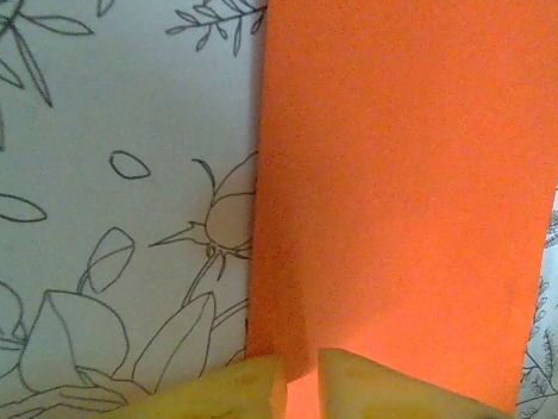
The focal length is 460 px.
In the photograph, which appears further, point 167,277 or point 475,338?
point 475,338

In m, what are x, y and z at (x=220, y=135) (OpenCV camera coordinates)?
(-0.009, -0.012, 0.074)

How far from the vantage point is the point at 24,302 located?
65mm

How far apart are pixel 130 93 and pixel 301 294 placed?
0.158 feet

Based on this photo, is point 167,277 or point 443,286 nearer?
point 167,277

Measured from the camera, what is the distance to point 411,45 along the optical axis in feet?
0.284

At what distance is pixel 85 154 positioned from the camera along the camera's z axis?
2.52 inches

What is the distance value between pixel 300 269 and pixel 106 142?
4.2cm

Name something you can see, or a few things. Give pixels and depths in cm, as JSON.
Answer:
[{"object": "paper", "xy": [418, 131], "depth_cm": 9.4}]

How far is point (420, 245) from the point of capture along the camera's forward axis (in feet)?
0.341

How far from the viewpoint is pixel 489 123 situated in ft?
0.345

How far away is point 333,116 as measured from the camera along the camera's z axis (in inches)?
3.23

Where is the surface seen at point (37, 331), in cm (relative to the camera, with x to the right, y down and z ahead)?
(-3.5, 1.8, 6.7)

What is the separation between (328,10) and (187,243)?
4.5cm

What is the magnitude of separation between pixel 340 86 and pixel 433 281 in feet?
0.181

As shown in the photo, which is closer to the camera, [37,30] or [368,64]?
[37,30]

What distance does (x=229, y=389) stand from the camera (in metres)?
0.075

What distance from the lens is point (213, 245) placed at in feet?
0.257
